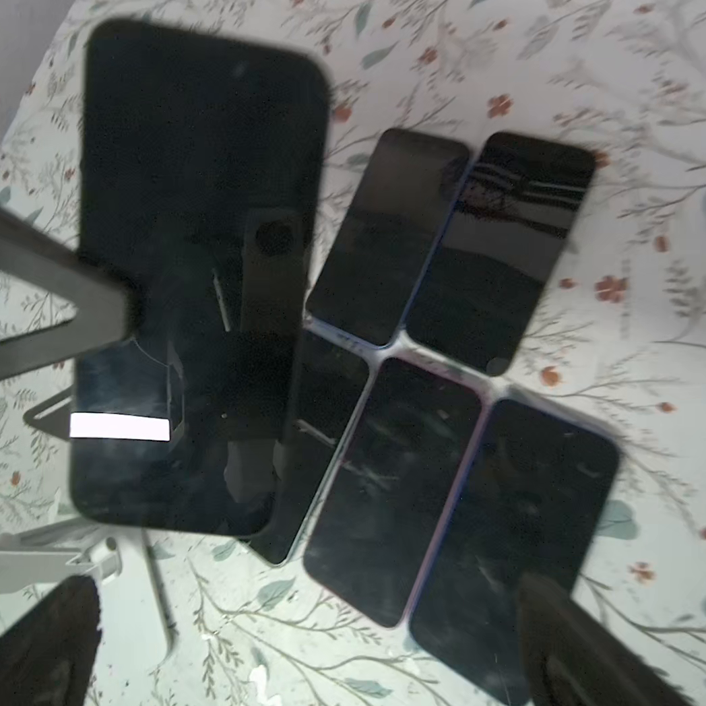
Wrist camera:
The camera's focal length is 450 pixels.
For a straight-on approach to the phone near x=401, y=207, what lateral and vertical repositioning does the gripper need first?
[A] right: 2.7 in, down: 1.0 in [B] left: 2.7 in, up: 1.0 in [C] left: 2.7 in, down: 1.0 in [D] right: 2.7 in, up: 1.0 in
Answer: D
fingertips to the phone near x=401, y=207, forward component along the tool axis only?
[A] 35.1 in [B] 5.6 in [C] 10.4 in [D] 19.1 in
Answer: C
